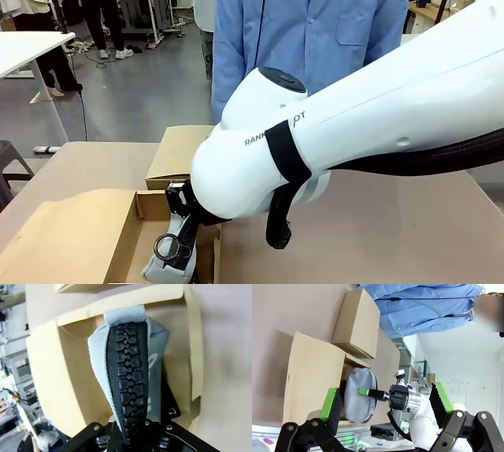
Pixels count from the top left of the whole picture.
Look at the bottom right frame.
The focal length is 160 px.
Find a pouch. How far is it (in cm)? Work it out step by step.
Pixel: (358, 394)
Endpoints: (359, 422), (361, 368)
Size in pixels = sqrt((361 - 359)**2 + (422 - 368)**2) = 54 px
True size ~ 20.2 cm
Depth = focal length * true size / size in pixels = 160 * 20.2 / 54 = 59.9 cm
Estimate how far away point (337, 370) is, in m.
0.487
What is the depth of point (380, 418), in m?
1.000
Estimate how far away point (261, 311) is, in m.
0.326
